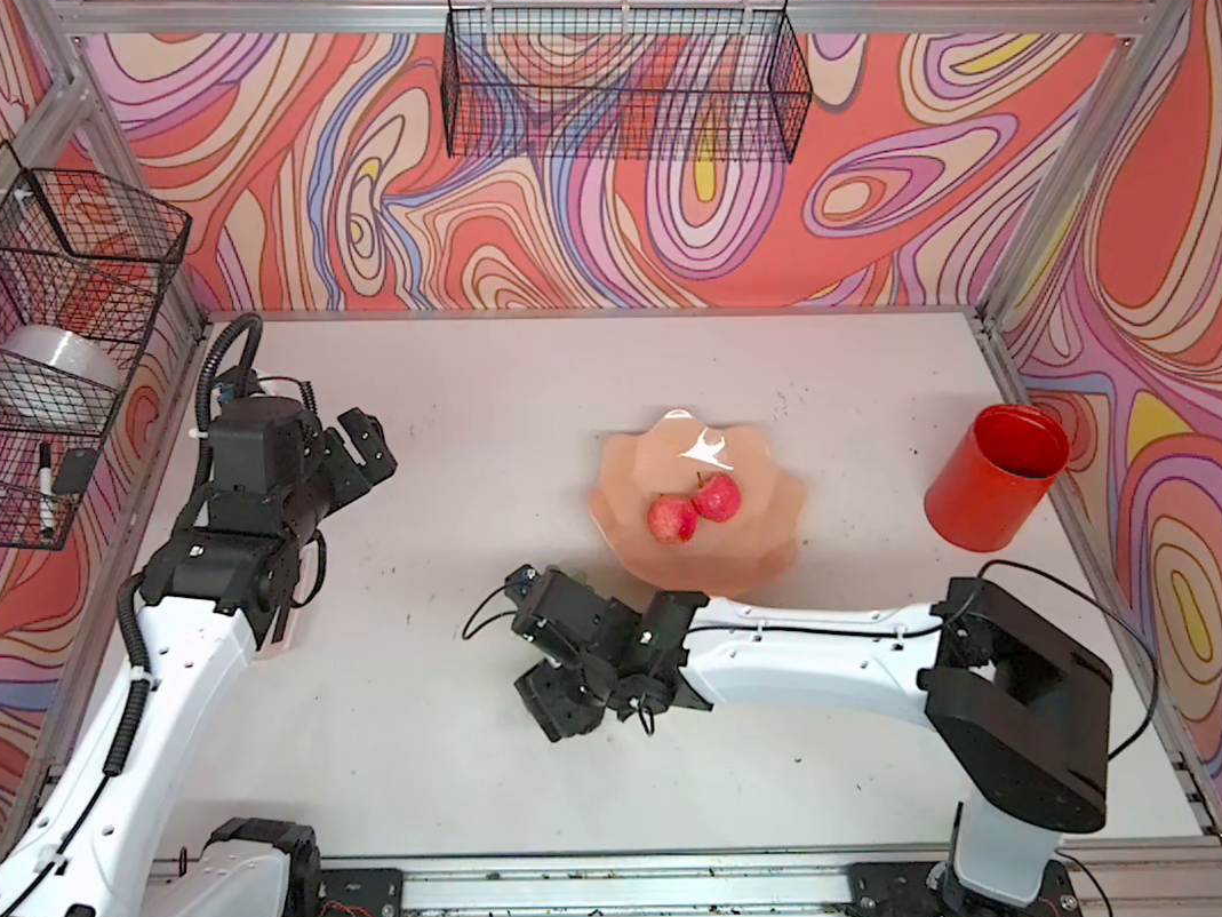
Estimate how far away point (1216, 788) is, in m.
0.869
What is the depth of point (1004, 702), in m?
0.456
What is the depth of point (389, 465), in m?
0.727
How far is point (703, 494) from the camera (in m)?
0.975
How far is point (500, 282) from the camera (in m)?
1.239
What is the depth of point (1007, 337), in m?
1.274
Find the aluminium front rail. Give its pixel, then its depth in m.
(1177, 906), 0.773 m
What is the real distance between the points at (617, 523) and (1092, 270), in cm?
68.5
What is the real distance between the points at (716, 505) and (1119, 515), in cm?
49.8
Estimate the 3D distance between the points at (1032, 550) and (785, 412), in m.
0.332
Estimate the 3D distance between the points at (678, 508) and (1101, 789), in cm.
53.7
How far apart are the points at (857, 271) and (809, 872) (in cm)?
80.1
